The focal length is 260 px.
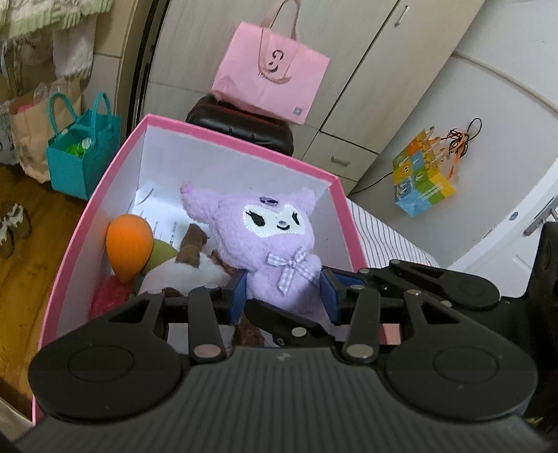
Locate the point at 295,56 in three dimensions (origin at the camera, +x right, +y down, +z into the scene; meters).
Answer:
(0.042, -0.496, 0.705)

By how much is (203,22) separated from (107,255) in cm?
81.2

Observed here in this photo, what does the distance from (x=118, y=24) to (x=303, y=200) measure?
1.044m

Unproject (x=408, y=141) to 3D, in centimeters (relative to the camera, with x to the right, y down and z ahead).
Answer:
(55.4, -32.3, 101.7)

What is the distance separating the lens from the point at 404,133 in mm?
1054

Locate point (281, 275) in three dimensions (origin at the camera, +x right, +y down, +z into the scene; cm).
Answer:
(0.0, 3.5, 15.1)

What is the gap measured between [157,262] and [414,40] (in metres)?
1.083

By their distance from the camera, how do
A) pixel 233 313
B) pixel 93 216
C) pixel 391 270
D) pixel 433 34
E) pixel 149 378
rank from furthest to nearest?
pixel 433 34
pixel 391 270
pixel 93 216
pixel 233 313
pixel 149 378

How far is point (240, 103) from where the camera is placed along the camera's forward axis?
747mm

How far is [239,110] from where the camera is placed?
0.790 m

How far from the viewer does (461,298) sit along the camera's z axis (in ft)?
0.399

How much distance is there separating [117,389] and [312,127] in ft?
3.496

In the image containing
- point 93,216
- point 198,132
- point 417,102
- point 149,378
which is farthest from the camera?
point 417,102

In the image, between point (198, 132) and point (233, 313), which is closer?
point (233, 313)

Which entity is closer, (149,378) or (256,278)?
(149,378)

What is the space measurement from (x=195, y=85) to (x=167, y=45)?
0.190m

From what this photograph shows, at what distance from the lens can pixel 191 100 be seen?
0.848 m

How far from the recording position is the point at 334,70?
832 millimetres

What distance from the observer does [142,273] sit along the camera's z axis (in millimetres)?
177

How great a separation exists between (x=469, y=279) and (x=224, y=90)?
2.499 feet

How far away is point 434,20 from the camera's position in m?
0.657

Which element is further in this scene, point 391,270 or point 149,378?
point 391,270

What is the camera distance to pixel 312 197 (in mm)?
208
